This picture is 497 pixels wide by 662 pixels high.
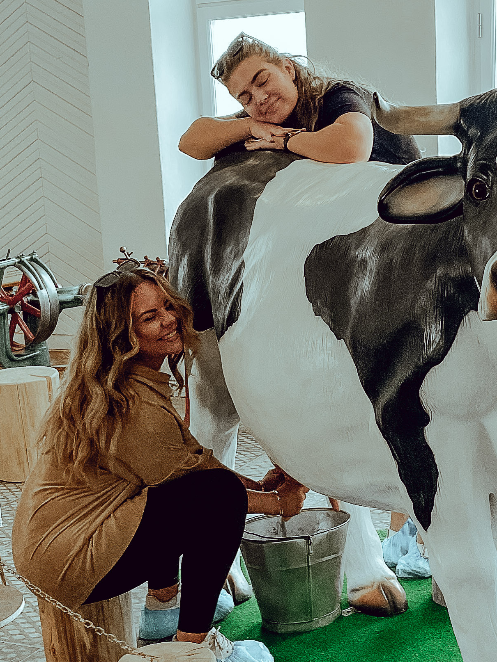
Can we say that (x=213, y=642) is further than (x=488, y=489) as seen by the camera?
Yes

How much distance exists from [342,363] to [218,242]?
24.2 inches

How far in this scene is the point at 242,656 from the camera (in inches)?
125

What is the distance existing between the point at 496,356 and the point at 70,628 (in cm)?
147

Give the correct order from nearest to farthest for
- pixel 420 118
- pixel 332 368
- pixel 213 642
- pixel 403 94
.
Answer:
pixel 420 118 → pixel 332 368 → pixel 213 642 → pixel 403 94

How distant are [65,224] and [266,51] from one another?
188 inches

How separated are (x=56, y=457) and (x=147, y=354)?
0.34m

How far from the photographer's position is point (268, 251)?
9.23ft

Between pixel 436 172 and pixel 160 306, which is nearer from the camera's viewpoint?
pixel 436 172

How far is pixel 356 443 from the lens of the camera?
8.62 feet

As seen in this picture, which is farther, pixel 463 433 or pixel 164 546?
pixel 164 546

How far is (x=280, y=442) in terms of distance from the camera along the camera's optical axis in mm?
2835

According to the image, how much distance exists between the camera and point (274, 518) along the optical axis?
350 cm

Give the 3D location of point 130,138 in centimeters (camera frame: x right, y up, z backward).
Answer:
(-65, 107, -661)

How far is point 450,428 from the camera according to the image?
239 centimetres

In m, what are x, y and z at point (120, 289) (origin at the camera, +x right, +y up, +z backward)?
(-0.31, 0.10, -2.94)

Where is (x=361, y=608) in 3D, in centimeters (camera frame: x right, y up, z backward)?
(34, -82, -350)

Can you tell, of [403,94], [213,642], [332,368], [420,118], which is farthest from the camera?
[403,94]

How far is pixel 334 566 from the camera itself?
11.0 feet

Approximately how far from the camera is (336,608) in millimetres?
3425

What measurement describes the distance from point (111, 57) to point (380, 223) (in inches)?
172

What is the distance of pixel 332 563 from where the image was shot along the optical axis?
334 cm

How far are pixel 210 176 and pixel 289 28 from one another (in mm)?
3732
